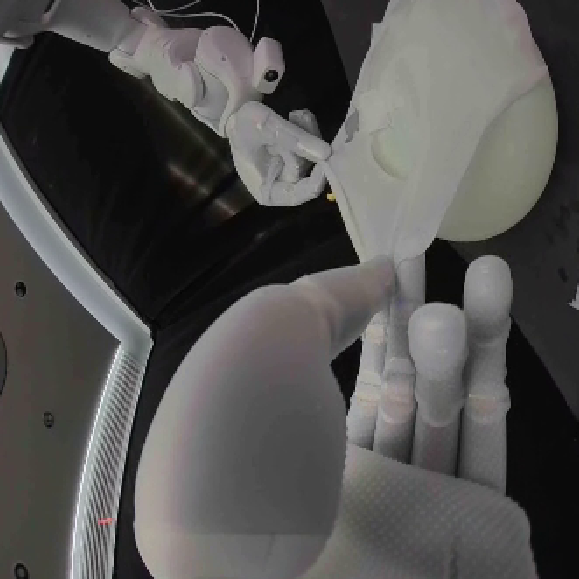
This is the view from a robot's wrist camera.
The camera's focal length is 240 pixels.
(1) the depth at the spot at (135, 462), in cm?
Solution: 93.8 cm.
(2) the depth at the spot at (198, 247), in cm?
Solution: 124.6 cm.
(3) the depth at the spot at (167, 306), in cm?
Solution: 141.4 cm.
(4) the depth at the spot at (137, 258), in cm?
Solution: 121.9 cm.
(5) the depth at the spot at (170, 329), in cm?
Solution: 137.0 cm.
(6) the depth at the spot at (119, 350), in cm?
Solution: 118.8 cm.
